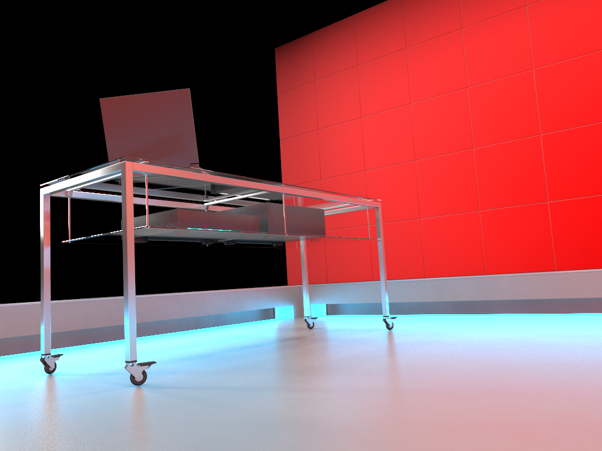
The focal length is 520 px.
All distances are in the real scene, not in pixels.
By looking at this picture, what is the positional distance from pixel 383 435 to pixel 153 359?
1425mm

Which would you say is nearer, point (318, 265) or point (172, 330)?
point (172, 330)

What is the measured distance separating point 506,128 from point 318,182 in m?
1.80

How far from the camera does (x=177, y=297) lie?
3185 millimetres

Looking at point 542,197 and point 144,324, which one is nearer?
point 144,324

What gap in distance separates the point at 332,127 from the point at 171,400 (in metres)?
3.98

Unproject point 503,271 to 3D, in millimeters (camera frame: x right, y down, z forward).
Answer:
(1530, 344, 3937)

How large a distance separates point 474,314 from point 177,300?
1915 millimetres

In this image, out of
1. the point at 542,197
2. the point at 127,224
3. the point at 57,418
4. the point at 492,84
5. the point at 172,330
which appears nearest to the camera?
the point at 57,418

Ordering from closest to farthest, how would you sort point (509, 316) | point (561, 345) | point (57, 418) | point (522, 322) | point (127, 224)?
1. point (57, 418)
2. point (127, 224)
3. point (561, 345)
4. point (522, 322)
5. point (509, 316)

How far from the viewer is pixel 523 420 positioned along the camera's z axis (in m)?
0.96

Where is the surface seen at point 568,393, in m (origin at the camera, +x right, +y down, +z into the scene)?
(0.59, 0.37, 1.15)

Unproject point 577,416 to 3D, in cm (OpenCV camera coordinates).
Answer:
(51, 35, 97)

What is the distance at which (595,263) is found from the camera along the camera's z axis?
11.7ft

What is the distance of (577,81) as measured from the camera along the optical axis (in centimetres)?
369

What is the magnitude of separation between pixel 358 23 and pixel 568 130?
2.17 m

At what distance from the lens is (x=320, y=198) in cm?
237

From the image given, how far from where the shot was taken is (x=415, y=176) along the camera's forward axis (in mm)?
4431

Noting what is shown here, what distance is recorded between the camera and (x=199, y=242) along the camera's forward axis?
2302 mm

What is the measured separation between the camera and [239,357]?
203cm

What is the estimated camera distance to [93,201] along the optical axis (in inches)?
145

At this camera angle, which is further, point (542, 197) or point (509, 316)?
point (542, 197)

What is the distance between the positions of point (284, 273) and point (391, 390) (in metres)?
3.97
